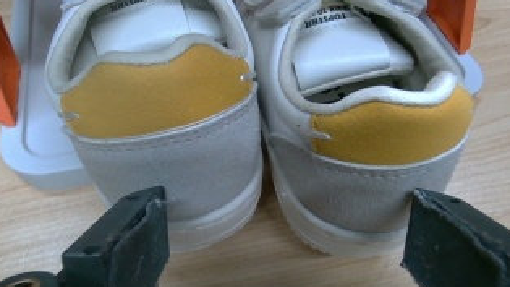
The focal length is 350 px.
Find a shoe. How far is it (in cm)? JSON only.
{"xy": [153, 85], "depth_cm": 8.3}
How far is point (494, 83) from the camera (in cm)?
20.1
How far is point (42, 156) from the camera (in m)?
0.153
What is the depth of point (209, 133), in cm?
9.6
